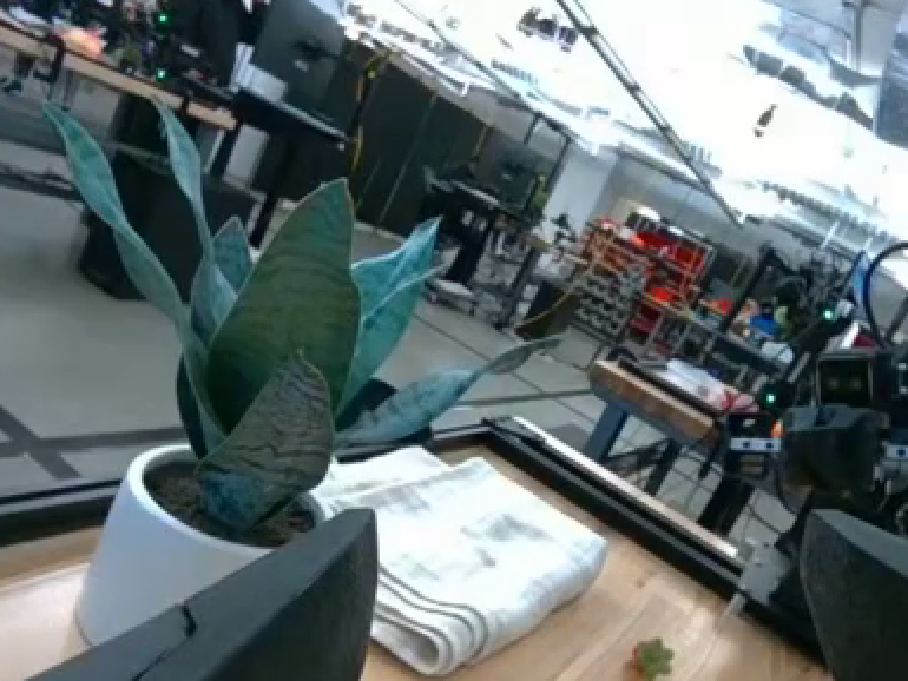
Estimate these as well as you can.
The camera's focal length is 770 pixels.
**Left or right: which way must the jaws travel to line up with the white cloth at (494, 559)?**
left

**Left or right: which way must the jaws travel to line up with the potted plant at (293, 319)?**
left

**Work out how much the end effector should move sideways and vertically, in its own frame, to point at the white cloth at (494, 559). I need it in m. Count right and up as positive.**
[-0.043, -0.223]

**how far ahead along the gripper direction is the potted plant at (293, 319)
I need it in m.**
0.167

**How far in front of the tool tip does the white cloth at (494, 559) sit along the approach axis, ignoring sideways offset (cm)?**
37.6

